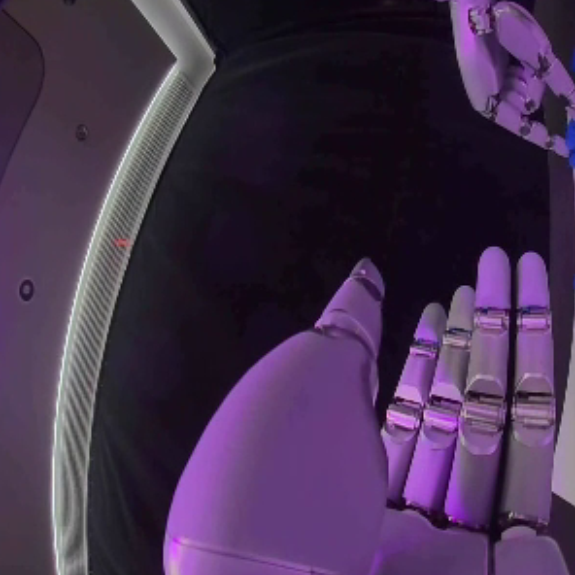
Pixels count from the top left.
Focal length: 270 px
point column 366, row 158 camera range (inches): 27.8
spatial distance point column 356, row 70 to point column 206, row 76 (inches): 44.3
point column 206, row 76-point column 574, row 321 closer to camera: point column 574, row 321
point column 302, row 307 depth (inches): 26.0
